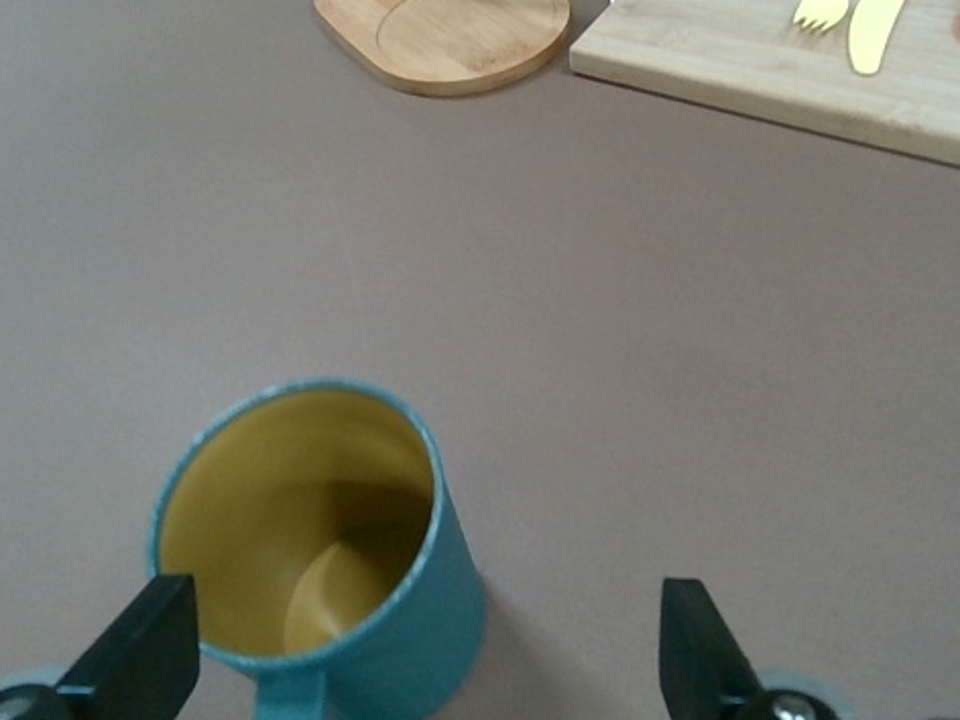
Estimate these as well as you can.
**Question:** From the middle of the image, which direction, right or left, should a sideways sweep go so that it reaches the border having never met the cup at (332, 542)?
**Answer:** right

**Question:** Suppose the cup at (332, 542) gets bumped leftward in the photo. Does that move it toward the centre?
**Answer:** no

